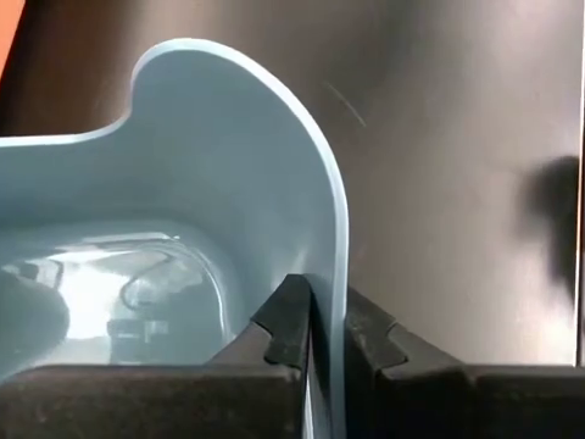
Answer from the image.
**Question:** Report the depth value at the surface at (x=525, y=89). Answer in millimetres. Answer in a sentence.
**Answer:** The surface at (x=525, y=89) lies at roughly 253 millimeters from the camera.

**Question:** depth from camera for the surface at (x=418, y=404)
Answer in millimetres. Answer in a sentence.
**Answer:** By my estimate, the surface at (x=418, y=404) is 45 millimeters from the camera.

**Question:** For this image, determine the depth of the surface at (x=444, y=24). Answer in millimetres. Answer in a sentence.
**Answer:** The z-distance from the camera to the surface at (x=444, y=24) is 246 millimeters.

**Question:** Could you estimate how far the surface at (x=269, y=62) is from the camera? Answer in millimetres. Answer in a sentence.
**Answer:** Along the camera's viewing axis, the surface at (x=269, y=62) is 210 millimeters out.

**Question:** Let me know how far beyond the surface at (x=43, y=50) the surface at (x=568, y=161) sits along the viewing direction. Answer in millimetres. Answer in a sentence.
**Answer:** The camera's distance to the surface at (x=568, y=161) is greater than its distance to the surface at (x=43, y=50) by 70 millimeters.

